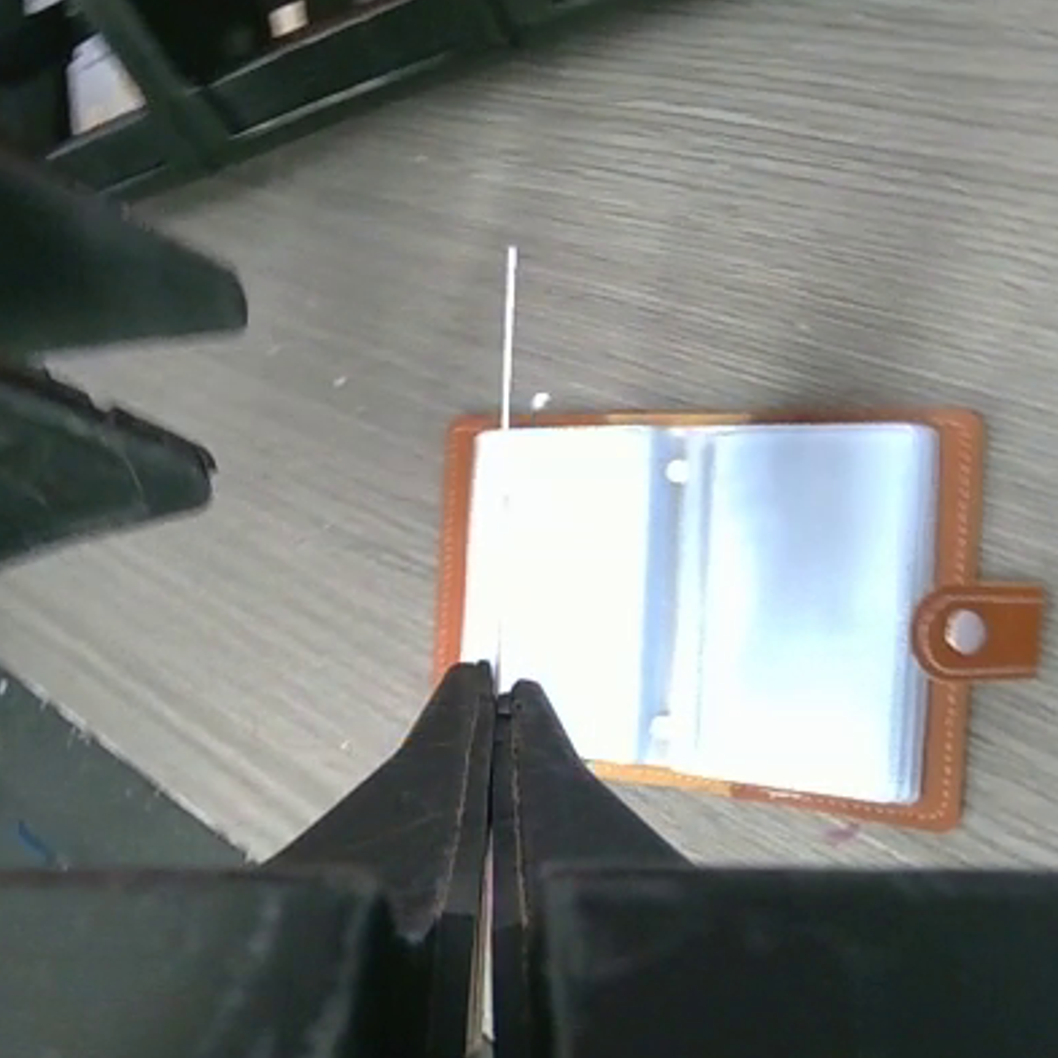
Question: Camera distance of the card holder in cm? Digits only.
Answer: 27.7

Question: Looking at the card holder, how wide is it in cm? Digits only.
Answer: 10.3

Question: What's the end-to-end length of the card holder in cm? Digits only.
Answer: 17.1

